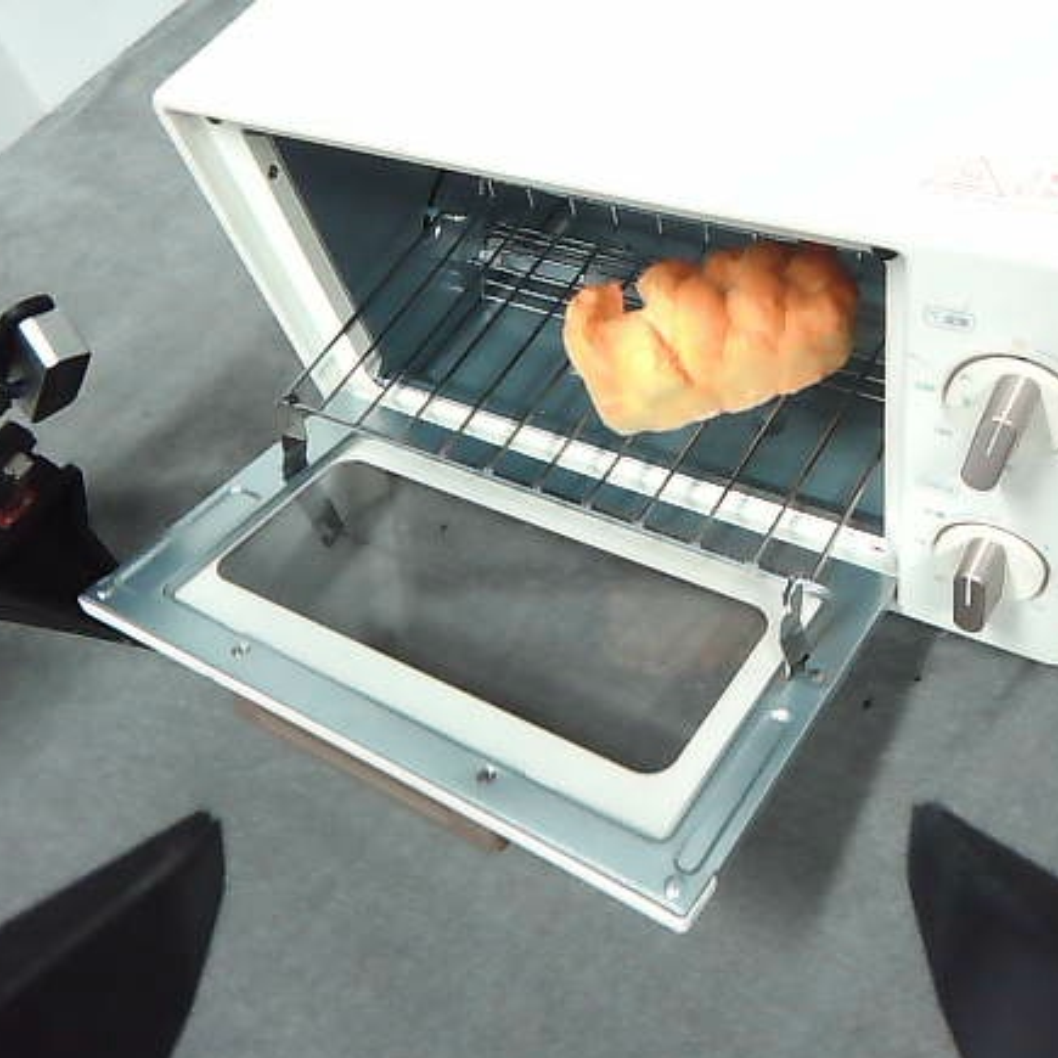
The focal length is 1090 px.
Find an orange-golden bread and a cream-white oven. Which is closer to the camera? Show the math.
Orange-golden bread: at (716, 331), depth ~ 38.7 cm
Cream-white oven: at (740, 100), depth ~ 33.2 cm
Comparison: 33.2 < 38.7
Answer: cream-white oven
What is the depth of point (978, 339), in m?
0.295
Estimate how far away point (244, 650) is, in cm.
42.9
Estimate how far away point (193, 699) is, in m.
0.511
